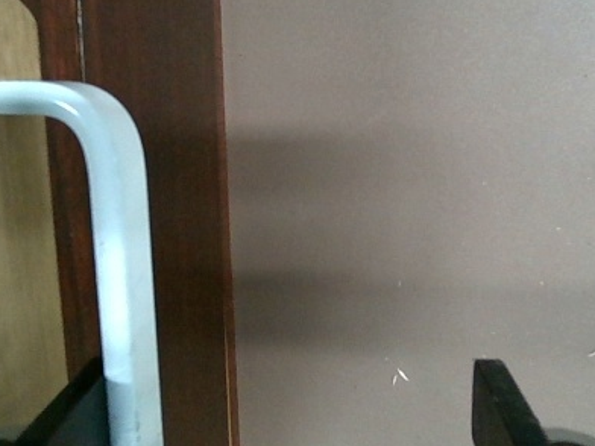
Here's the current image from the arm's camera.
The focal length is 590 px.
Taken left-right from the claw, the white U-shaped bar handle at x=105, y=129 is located 1.5 in to the left.
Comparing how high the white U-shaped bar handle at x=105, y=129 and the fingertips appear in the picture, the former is higher.
